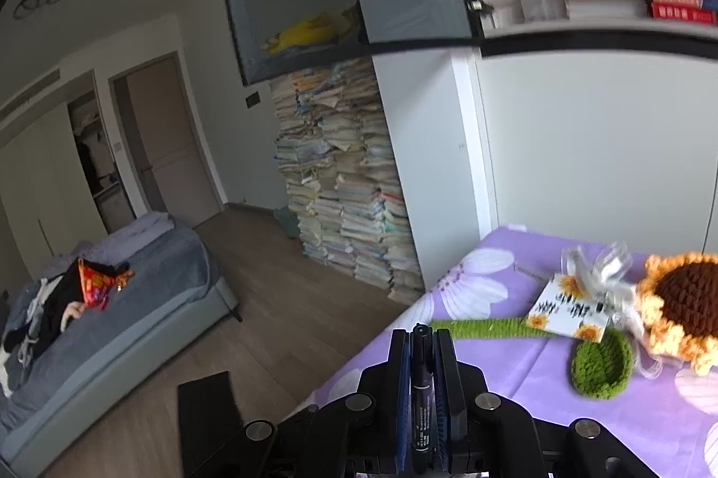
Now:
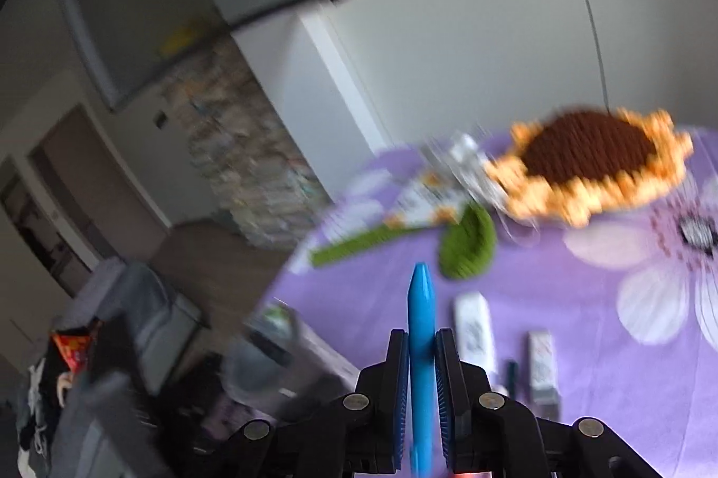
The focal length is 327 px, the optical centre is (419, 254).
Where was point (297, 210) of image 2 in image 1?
[370, 240]
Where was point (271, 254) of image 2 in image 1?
[323, 271]
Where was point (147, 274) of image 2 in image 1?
[197, 245]
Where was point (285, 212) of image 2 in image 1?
[357, 238]
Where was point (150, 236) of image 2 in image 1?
[203, 205]
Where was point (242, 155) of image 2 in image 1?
[330, 168]
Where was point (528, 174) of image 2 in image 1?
[665, 314]
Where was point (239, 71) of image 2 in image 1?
[364, 89]
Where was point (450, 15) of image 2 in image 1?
[598, 112]
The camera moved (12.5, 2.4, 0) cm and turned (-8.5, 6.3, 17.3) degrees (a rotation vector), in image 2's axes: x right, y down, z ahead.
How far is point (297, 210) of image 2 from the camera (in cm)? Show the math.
Same point in image 1: (370, 240)
Lens distortion: too large to triangulate
Depth: about 124.7 cm
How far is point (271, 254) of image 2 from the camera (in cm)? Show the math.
Same point in image 1: (323, 271)
Lens distortion: too large to triangulate
Depth: about 155.0 cm
